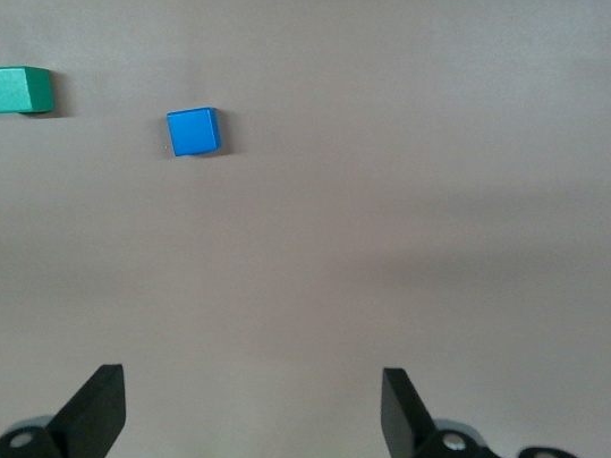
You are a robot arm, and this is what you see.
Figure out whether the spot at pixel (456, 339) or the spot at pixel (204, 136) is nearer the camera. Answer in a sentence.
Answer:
The spot at pixel (204, 136) is closest.
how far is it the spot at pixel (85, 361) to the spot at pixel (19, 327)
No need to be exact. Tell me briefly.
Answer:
10 cm
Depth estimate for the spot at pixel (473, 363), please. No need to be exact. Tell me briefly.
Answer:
Roughly 65 cm.
